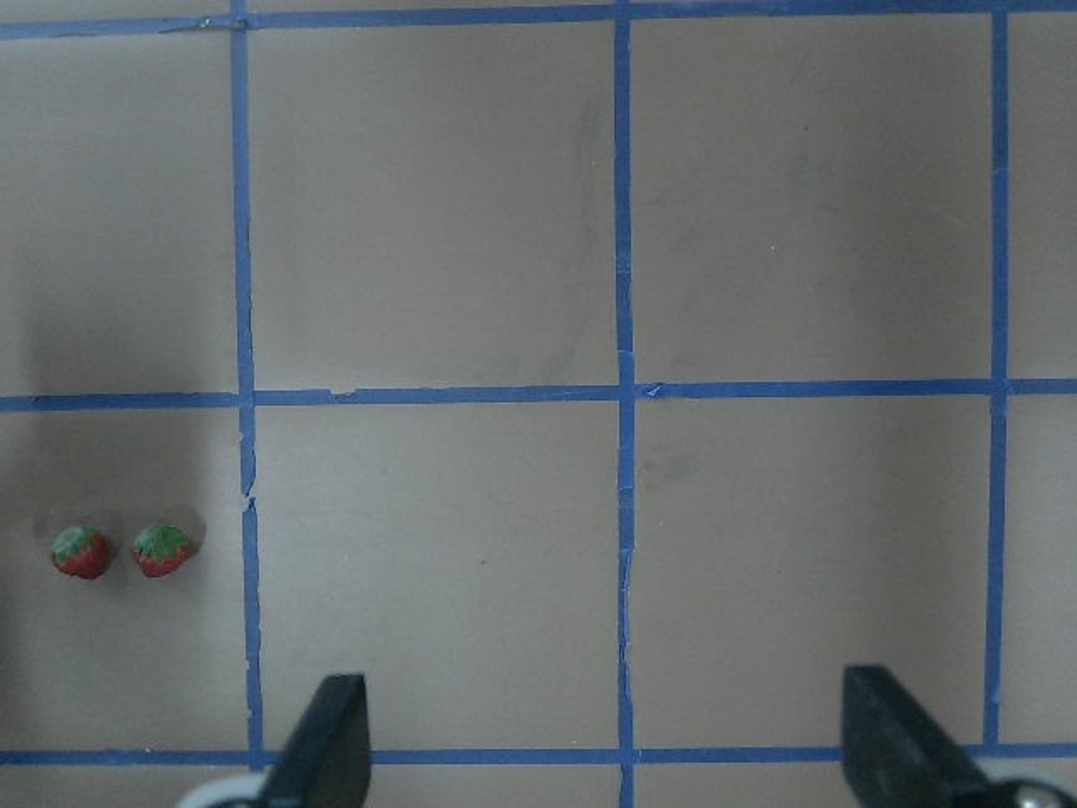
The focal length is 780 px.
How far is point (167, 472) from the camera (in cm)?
50.7
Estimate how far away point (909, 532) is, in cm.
50.2
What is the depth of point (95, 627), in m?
0.513
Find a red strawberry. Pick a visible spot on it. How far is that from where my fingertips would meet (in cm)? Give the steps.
Where the fingertips would meet: pixel (600, 687), depth: about 16.0 cm
Red strawberry: pixel (79, 554), depth: about 48.2 cm
Forward = object depth - fingertip depth = 48.2 - 16.0 = 32.2 cm
Right of the fingertips: about -29.7 cm
Down from the fingertips: about 3.4 cm
Straight-line distance = sqrt(forward^2 + right^2 + down^2) = sqrt(32.2^2 + (-29.7)^2 + 3.4^2) = 43.9 cm
